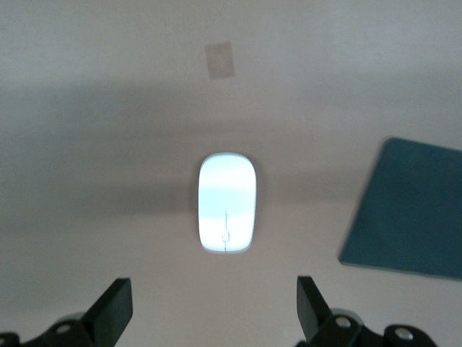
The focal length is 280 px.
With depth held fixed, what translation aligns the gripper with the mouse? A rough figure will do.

Before approaching the mouse, the arm must first move 0 cm right and 2 cm up.

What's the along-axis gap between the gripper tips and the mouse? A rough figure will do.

The fingertips would come level with the mouse after a forward move of 13 cm.

